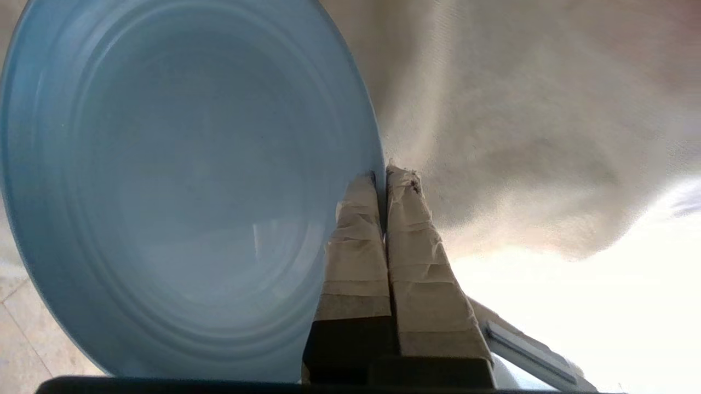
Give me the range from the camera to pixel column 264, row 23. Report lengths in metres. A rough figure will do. 0.15 m
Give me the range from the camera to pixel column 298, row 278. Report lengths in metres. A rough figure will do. 0.17 m
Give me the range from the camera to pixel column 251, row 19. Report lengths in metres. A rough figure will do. 0.15 m
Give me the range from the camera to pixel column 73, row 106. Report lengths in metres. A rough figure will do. 0.17 m
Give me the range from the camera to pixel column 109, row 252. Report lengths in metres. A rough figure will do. 0.19 m
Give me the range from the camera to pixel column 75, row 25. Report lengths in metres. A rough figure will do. 0.15 m
